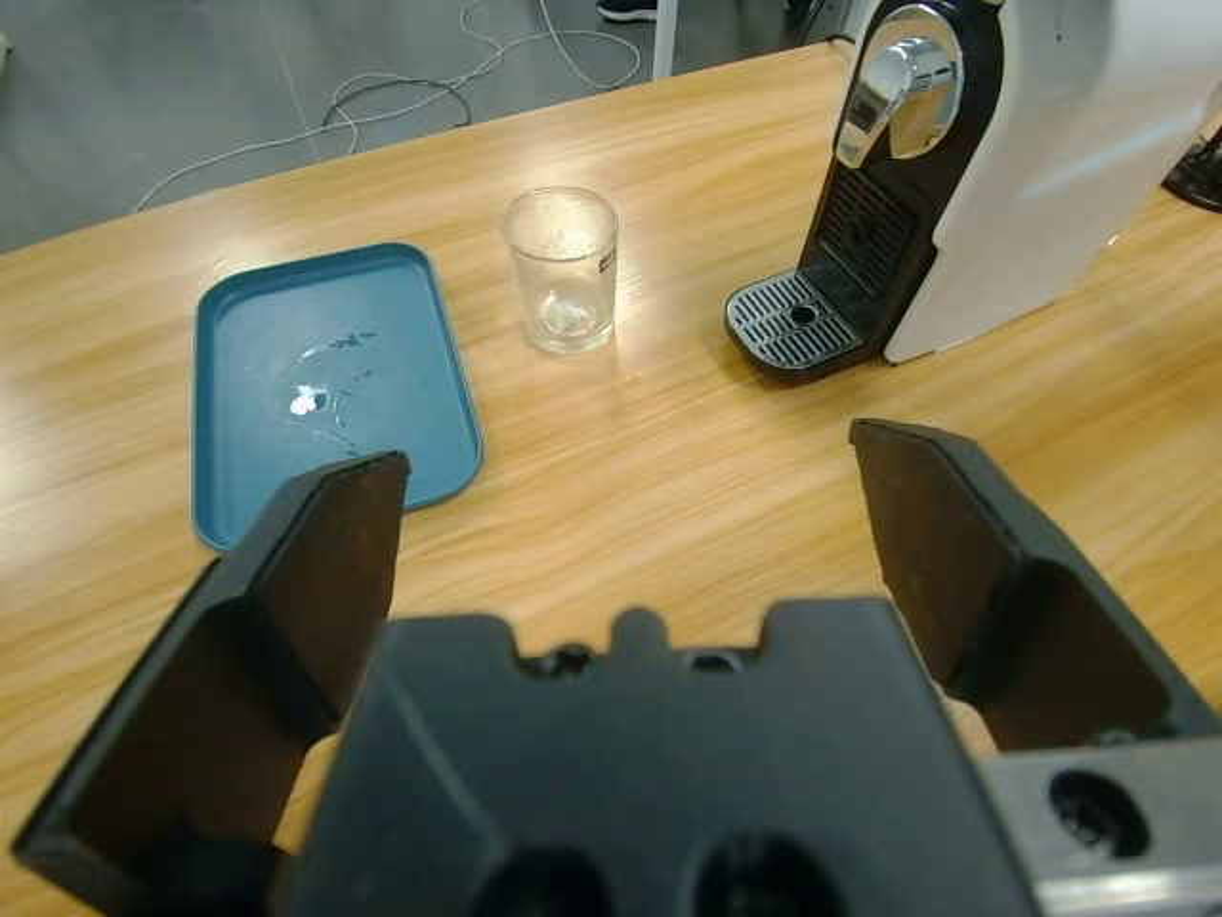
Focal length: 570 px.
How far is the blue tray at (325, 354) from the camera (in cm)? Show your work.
Physical size ≈ 17.3 cm
Edge pixels: (195, 419), (460, 361)
Size in pixels = √((460 - 195)² + (419 - 361)²) = 271 px
Distance = focal length · physical size / size in pixels = 570 · 17.3 / 271 = 36.4 cm
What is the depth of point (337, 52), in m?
2.045
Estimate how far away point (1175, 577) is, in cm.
33.3
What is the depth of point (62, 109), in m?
1.903
